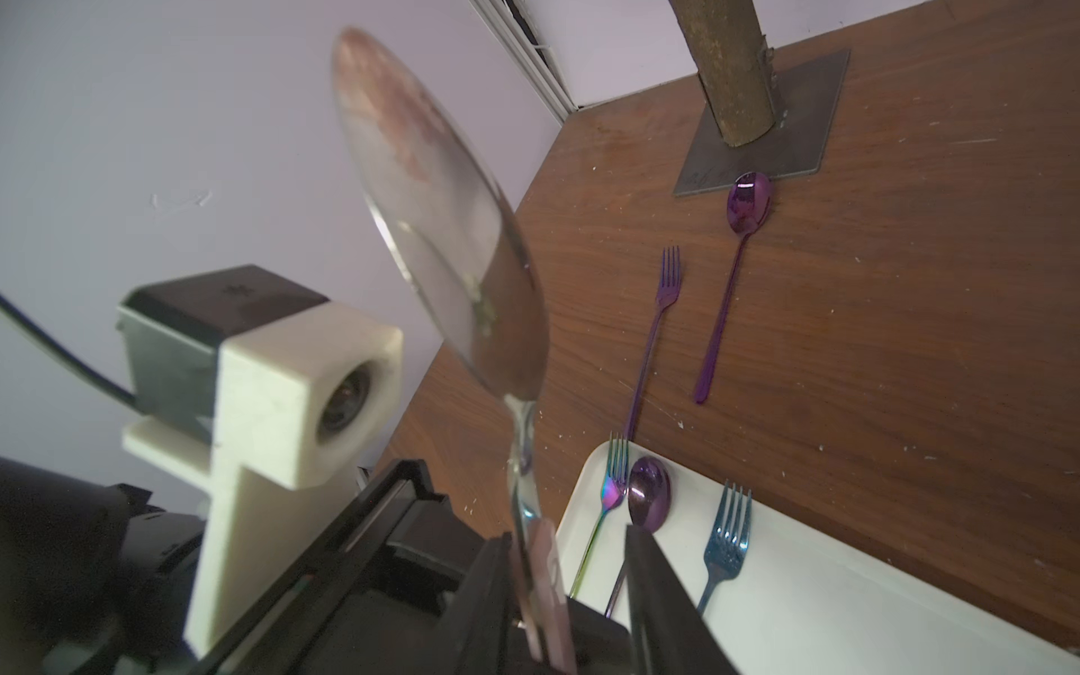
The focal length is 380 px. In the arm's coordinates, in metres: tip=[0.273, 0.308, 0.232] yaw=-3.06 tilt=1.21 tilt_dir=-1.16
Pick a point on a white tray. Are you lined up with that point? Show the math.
White tray: at (819, 610)
Spot straight below the gripper: (786, 601)
Gap right in the image ≈ 0.016 m
Gap up in the image ≈ -0.004 m
Image right, in the arm's axes = (cos(yaw), sin(yaw)) = (cos(-3.06), sin(-3.06)) = (-0.997, -0.082)
Image up, in the arm's axes = (-sin(yaw), cos(yaw)) = (0.082, -0.997)
Move = gap right × image right + gap up × image up = 0.016 × (-0.997, -0.082) + (-0.004) × (0.082, -0.997) = (-0.016, 0.003) m
Goal = tip + move = (0.273, 0.308) + (-0.016, 0.003) = (0.257, 0.311) m
Length of the move = √((-0.016)² + 0.003²) = 0.016 m
Lined up (within 0.02 m)? 0.016 < 0.02, so yes
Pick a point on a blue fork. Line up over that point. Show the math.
Blue fork: at (729, 538)
Spot straight below the gripper: (786, 601)
Gap right in the image ≈ -0.023 m
Gap up in the image ≈ 0.034 m
Image right, in the arm's axes = (cos(yaw), sin(yaw)) = (cos(-3.06), sin(-3.06)) = (-0.997, -0.082)
Image up, in the arm's axes = (-sin(yaw), cos(yaw)) = (0.082, -0.997)
Move = gap right × image right + gap up × image up = -0.023 × (-0.997, -0.082) + 0.034 × (0.082, -0.997) = (0.026, -0.032) m
Goal = tip + move = (0.273, 0.308) + (0.026, -0.032) = (0.299, 0.276) m
Length of the move = √(0.026² + (-0.032)²) = 0.041 m
Lined up before the move (within 0.02 m)? 0.041 ≥ 0.02, so no
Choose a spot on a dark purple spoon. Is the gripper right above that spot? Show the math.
Dark purple spoon: at (650, 481)
Spot straight below the gripper: (786, 601)
Gap right in the image ≈ -0.064 m
Gap up in the image ≈ 0.070 m
Image right, in the arm's axes = (cos(yaw), sin(yaw)) = (cos(-3.06), sin(-3.06)) = (-0.997, -0.082)
Image up, in the arm's axes = (-sin(yaw), cos(yaw)) = (0.082, -0.997)
Move = gap right × image right + gap up × image up = -0.064 × (-0.997, -0.082) + 0.070 × (0.082, -0.997) = (0.070, -0.065) m
Goal = tip + move = (0.273, 0.308) + (0.070, -0.065) = (0.343, 0.243) m
Length of the move = √(0.070² + (-0.065)²) = 0.096 m
Lined up (within 0.02 m)? 0.096 ≥ 0.02, so no
